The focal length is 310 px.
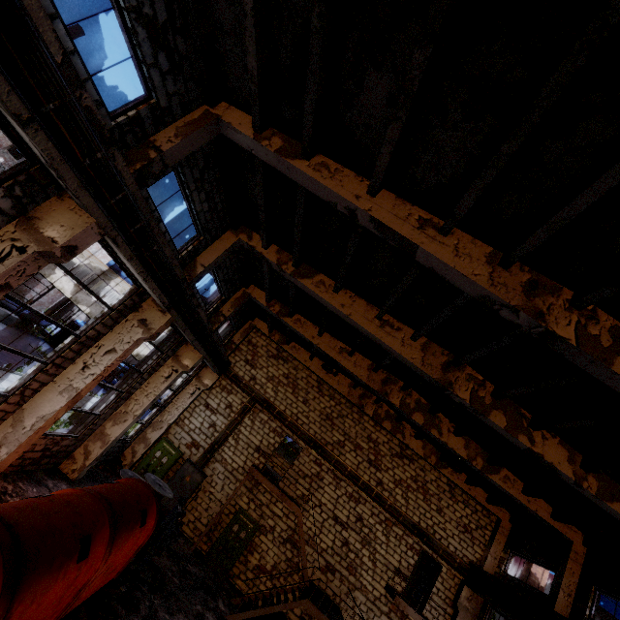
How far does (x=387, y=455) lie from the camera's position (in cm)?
1727

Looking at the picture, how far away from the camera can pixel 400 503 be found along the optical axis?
16375mm

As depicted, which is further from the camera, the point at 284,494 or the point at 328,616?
the point at 284,494

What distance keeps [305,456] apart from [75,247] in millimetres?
14989

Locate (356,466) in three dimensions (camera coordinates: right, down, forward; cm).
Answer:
(256, 853, 1691)

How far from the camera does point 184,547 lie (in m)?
13.5

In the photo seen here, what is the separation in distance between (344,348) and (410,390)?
3530 mm

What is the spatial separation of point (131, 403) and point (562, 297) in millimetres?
14598

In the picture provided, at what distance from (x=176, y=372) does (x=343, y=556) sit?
12086 mm

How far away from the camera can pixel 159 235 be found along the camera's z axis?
728 centimetres

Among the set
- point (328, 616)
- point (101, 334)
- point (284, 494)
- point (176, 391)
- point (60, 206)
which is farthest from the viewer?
point (176, 391)

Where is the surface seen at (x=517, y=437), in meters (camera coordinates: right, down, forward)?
(6.22, 3.81, 9.27)

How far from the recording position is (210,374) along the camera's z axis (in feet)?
58.3

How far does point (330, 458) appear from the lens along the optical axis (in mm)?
16859

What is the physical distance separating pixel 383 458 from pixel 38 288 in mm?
32253

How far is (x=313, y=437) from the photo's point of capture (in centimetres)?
1723

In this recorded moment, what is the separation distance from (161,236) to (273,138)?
3.48m

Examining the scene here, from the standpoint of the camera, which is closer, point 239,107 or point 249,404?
point 239,107

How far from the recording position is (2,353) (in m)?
18.8

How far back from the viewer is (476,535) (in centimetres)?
1611

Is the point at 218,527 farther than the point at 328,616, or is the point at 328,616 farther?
the point at 218,527

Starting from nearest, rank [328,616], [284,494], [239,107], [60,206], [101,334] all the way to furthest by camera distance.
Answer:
[60,206]
[239,107]
[101,334]
[328,616]
[284,494]

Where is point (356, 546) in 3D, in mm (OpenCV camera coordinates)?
(2288, 11777, 15414)
